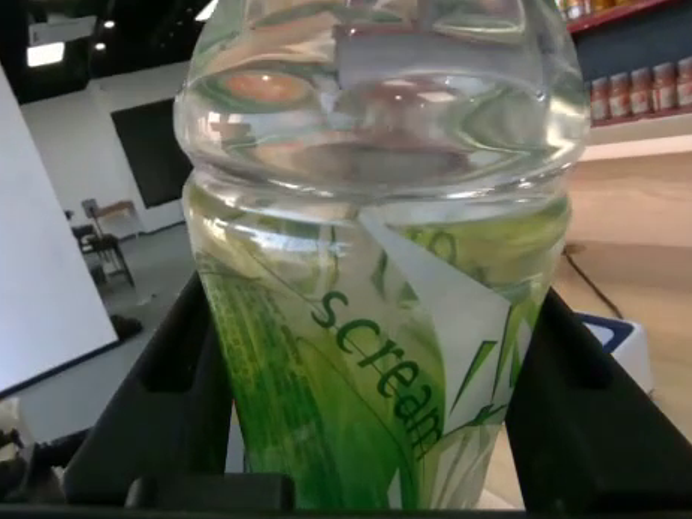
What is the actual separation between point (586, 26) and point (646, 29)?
241 mm

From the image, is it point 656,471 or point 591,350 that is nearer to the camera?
point 656,471

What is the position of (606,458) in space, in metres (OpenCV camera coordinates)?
(0.036, 0.028, 0.070)

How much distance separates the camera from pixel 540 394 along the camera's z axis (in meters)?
0.084

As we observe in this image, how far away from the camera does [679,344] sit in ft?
1.569

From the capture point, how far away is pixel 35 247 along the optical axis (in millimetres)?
3018

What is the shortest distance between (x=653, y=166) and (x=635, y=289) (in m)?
0.178

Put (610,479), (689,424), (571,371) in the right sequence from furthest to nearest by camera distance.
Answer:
(689,424) → (571,371) → (610,479)

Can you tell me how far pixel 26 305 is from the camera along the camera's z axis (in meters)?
2.990

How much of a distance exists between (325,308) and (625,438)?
48 millimetres

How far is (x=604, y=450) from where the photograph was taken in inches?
2.79

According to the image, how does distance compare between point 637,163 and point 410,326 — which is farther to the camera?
point 637,163

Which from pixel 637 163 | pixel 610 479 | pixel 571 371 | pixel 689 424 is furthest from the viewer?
pixel 637 163

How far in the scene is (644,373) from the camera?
42.1cm

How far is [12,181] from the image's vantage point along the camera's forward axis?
2.927 m

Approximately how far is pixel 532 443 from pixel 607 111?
2.216 meters

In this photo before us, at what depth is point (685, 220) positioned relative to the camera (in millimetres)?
660

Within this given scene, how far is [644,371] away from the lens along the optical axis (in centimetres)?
42.1

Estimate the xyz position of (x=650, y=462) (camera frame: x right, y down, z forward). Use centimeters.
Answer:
(4.2, 2.8, 6.9)

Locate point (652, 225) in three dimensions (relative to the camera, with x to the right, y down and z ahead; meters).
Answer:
(0.425, -0.048, 0.697)

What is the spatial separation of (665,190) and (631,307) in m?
0.200

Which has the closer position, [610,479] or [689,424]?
[610,479]
